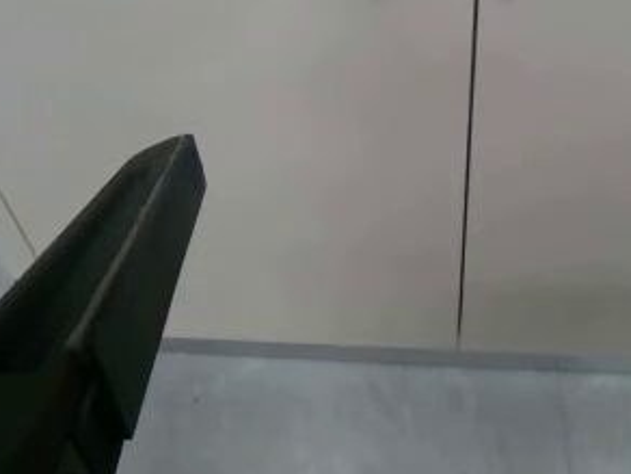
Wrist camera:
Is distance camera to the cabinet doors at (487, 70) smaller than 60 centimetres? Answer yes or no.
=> yes
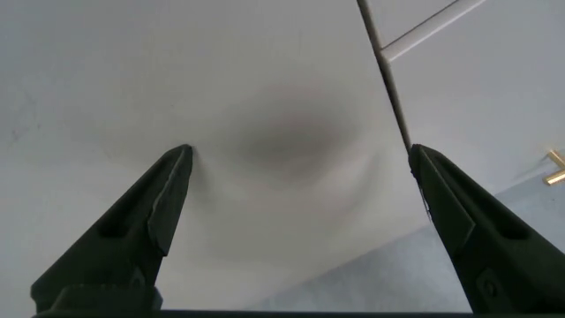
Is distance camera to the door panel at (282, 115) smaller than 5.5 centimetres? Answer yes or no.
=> no
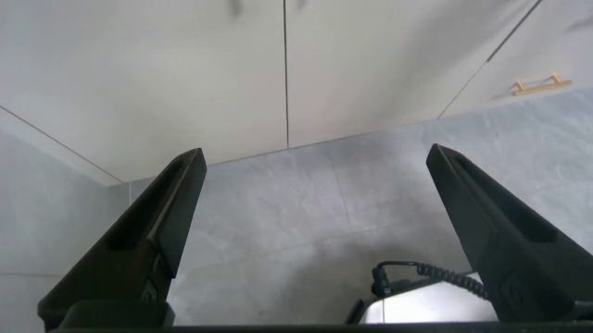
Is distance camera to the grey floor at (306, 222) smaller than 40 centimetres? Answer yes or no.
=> no
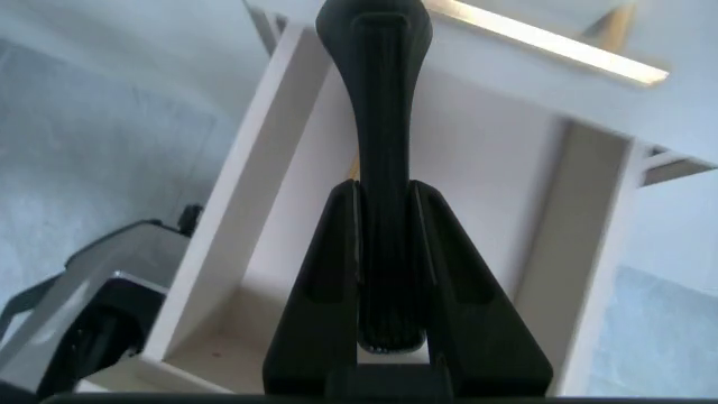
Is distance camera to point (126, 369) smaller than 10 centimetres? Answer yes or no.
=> no
